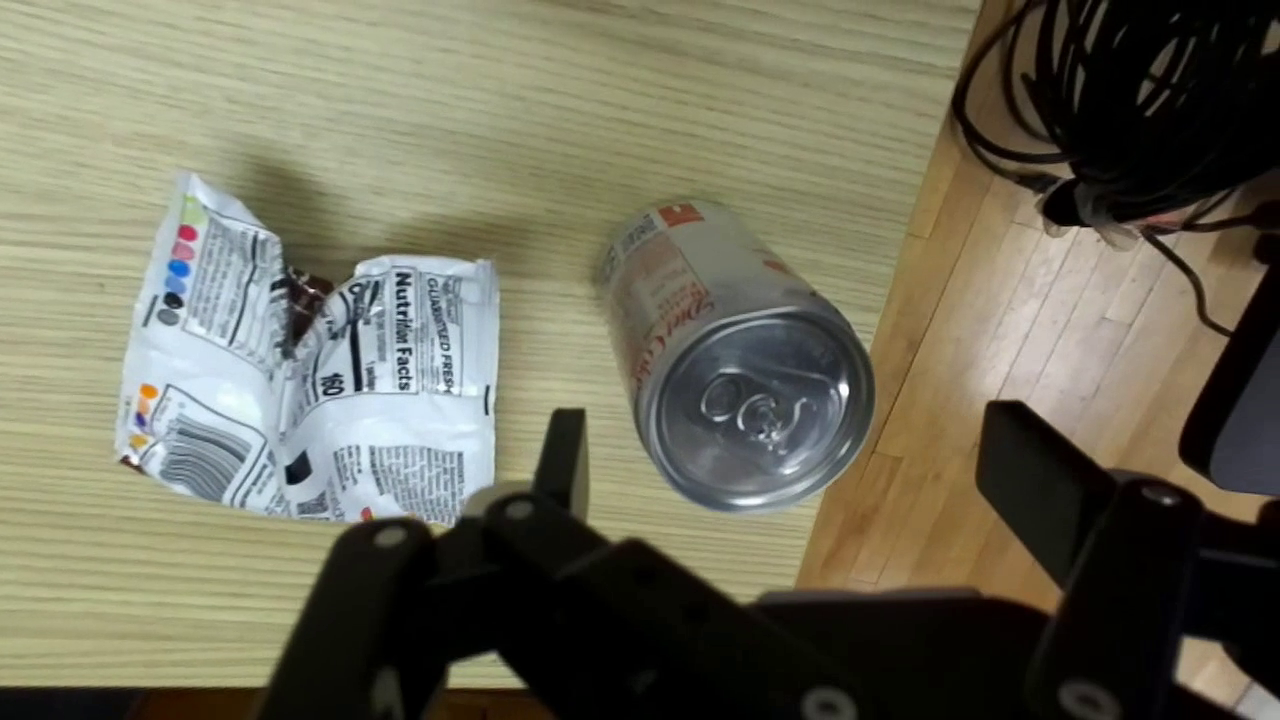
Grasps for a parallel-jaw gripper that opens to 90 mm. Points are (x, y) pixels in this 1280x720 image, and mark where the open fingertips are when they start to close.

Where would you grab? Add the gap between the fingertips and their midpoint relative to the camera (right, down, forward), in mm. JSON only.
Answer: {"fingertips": [[603, 434], [856, 279]], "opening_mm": 78, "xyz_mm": [21, 2, 193]}

